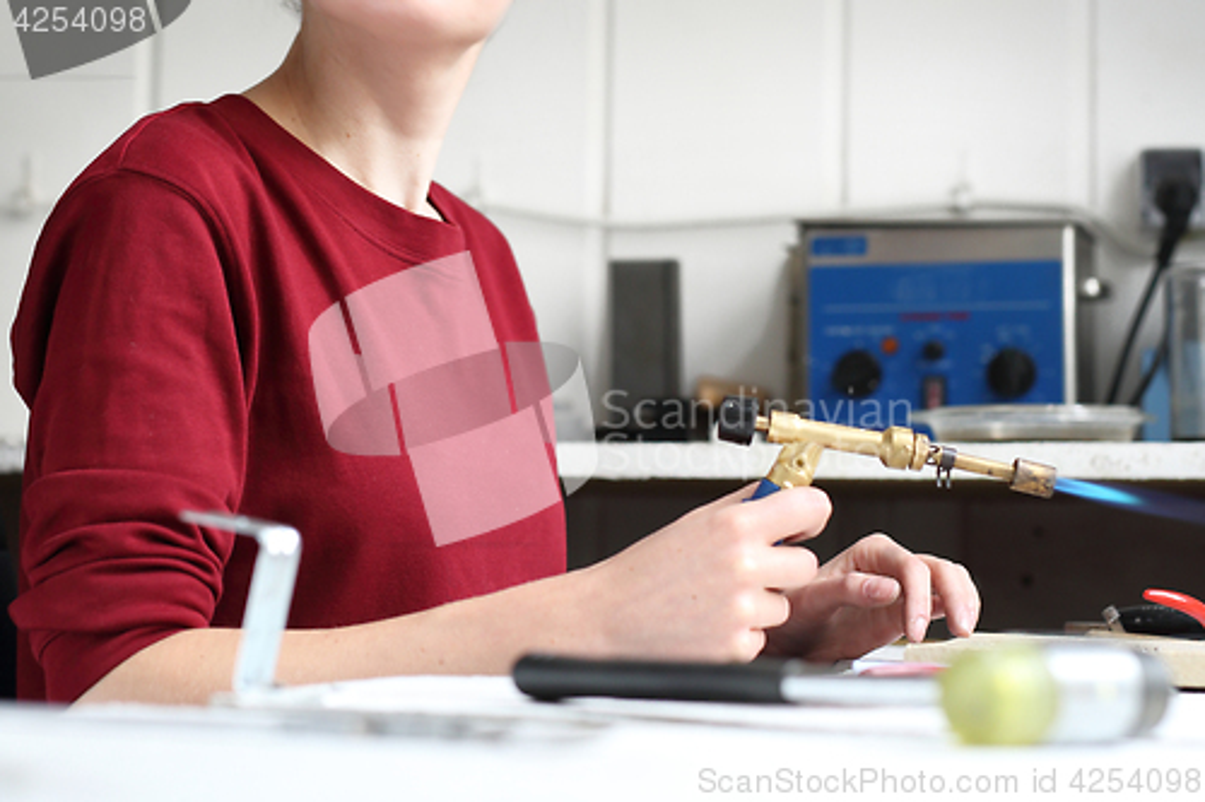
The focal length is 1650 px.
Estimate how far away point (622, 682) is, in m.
0.704
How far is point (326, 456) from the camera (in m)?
1.180
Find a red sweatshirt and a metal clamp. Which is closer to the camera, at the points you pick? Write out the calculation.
Red sweatshirt: pixel (263, 396), depth ≈ 117.4 cm
Metal clamp: pixel (261, 596), depth ≈ 69.1 cm
Comparison: 69.1 < 117.4
Closer: metal clamp
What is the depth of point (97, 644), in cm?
93.9
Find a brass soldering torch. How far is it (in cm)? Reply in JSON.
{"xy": [866, 444], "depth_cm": 94.8}
